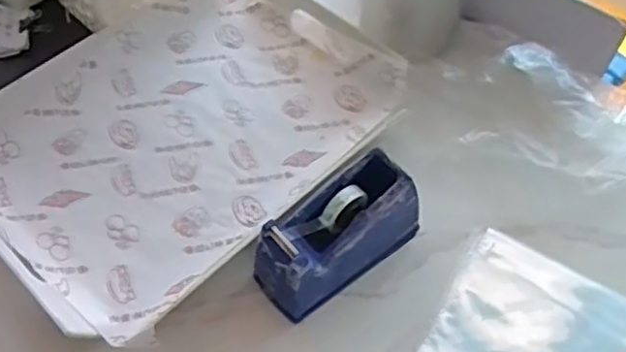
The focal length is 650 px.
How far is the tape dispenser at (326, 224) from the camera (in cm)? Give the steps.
Opposite edges: (261, 289), (411, 178)
Real size ≈ 14.7 cm
Size in the image = √((411 − 261)² + (289 − 178)²) = 187 px
Distance from the camera = focal length × real size ÷ size in the image = 650 × 14.7 ÷ 187 = 51.1 cm
